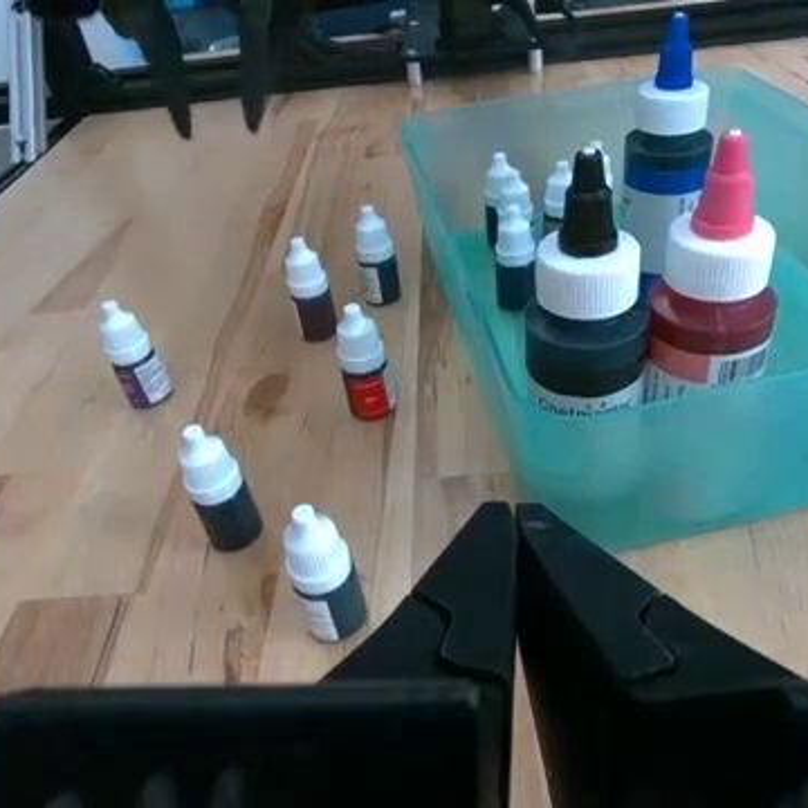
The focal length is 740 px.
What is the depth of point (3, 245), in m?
0.463
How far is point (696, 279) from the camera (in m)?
0.197
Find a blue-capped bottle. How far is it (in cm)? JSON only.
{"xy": [669, 142], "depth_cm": 28.5}
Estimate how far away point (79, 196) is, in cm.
51.5
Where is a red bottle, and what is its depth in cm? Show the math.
Pixel: (714, 299)
Endpoints: (667, 264), (768, 270)
Apparent size = sqrt((768 - 667)^2 + (270 - 264)^2) = 101 px
True size: about 2.6 cm
Depth = focal length * true size / apparent size = 740 * 2.6 / 101 = 19.0 cm
